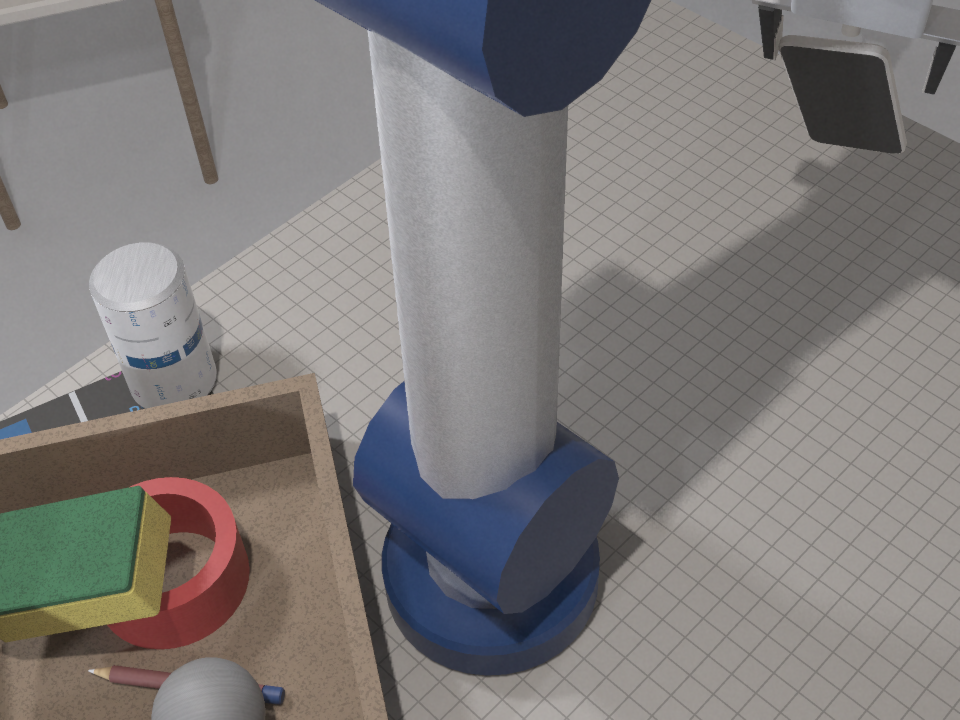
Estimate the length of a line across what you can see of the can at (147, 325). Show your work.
Real span ≈ 6.3 cm
Edge pixels: (109, 338), (197, 310)
Span in the image = sqrt((197 - 109)^2 + (338 - 310)^2) = 92 px
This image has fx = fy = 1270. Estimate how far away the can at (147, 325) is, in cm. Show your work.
Distance = focal length * real span / span in the image = 1270 * 6.3 / 92 = 87.0 cm
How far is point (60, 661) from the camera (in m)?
0.825
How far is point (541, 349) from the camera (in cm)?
63.3
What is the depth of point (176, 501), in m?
0.854
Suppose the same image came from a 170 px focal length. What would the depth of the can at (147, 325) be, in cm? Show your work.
Distance = focal length * real span / span in the image = 170 * 6.3 / 92 = 11.6 cm
